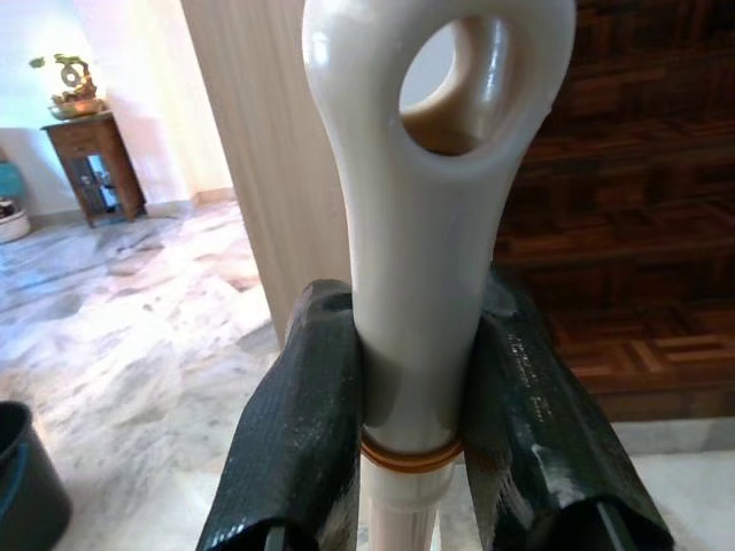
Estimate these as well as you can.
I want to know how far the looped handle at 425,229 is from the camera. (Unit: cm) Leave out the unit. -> 6.1
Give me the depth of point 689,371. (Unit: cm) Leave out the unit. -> 89.6
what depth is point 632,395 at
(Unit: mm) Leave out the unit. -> 894
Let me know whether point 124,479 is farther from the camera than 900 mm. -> Yep.
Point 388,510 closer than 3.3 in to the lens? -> Nope.
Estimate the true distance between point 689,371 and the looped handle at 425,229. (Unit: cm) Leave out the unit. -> 104.8
